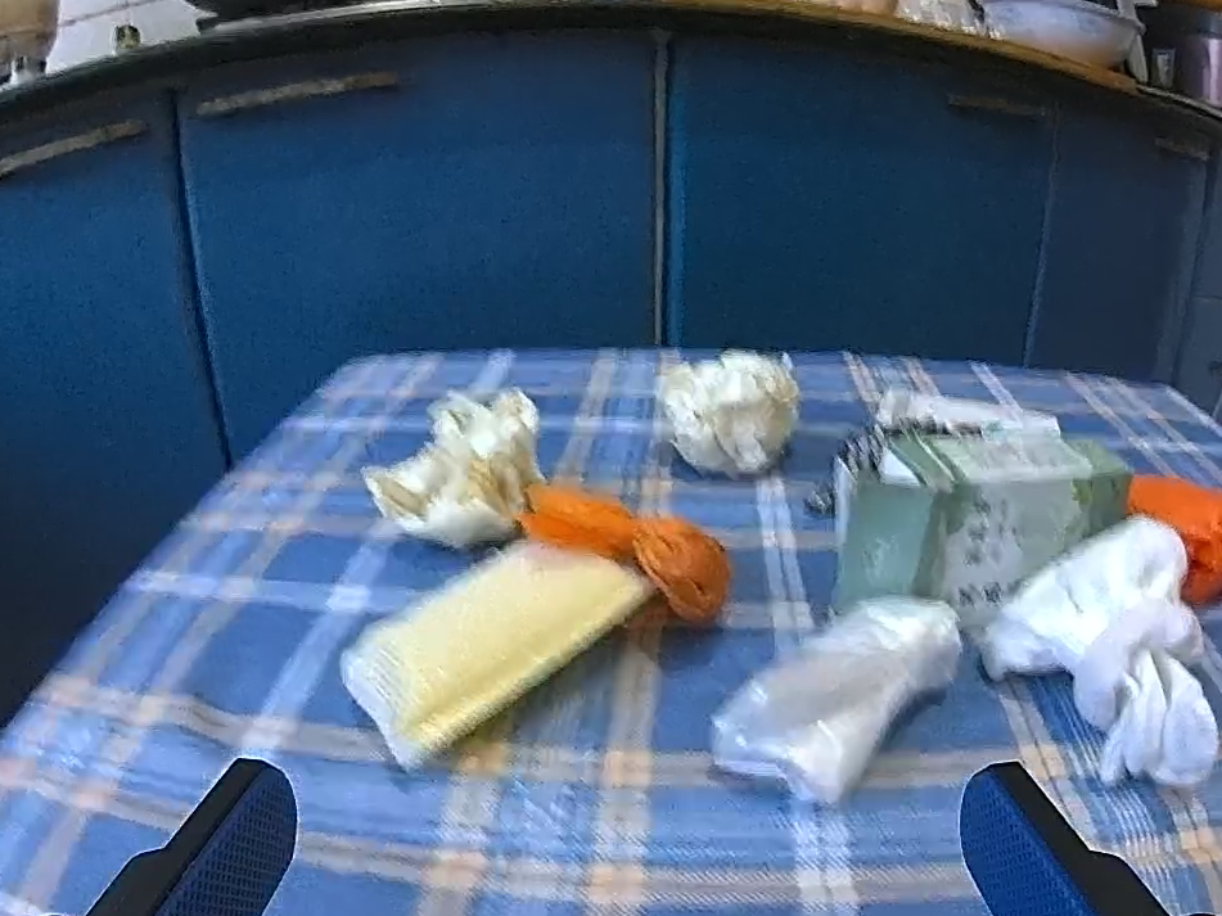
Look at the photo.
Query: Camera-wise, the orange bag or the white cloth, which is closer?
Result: white cloth
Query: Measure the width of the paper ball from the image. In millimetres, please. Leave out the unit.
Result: 58
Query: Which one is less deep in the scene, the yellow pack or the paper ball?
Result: yellow pack
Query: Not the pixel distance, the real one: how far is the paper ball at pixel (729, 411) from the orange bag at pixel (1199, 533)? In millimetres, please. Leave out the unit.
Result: 189
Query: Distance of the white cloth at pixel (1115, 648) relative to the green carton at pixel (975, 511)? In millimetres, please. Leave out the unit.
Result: 60
